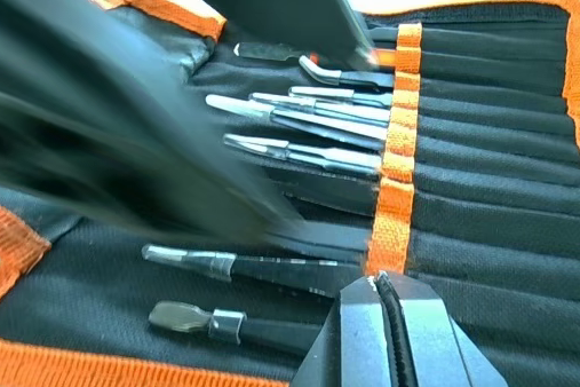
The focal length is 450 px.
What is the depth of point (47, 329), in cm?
10.6
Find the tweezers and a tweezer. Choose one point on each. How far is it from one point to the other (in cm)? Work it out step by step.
Tweezers: pixel (326, 94), depth ~ 17.4 cm
Tweezer: pixel (364, 135), depth ~ 15.6 cm
Gap in the image plane ~ 2.5 cm
Depth gap = 17.4 - 15.6 = 1.8 cm
Distance = sqrt(gap in the image plane**2 + depth gap**2) = sqrt(2.5**2 + 1.8**2) = 3.1 cm
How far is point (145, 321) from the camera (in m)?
0.110
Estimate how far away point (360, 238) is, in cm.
12.5
